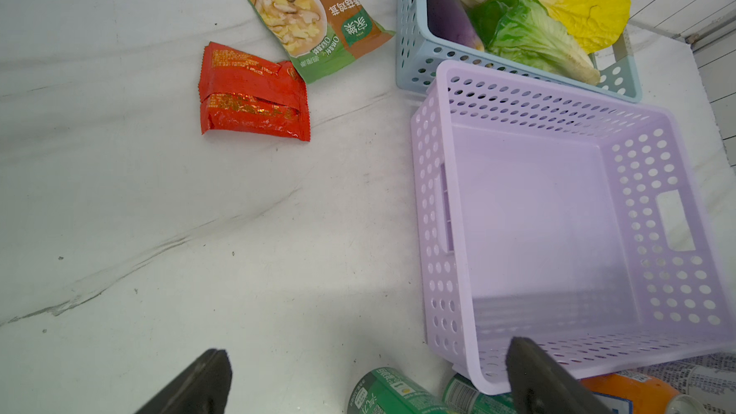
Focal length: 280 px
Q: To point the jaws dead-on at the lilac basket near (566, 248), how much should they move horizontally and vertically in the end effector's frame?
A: right: 27.4 cm, then down: 12.2 cm
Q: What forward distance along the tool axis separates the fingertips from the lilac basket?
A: about 22.6 cm
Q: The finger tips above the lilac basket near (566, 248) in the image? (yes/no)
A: no
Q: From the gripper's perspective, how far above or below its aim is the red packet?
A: up: 5.6 cm
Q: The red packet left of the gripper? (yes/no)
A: yes
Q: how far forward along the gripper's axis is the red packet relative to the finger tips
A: about 20.5 cm
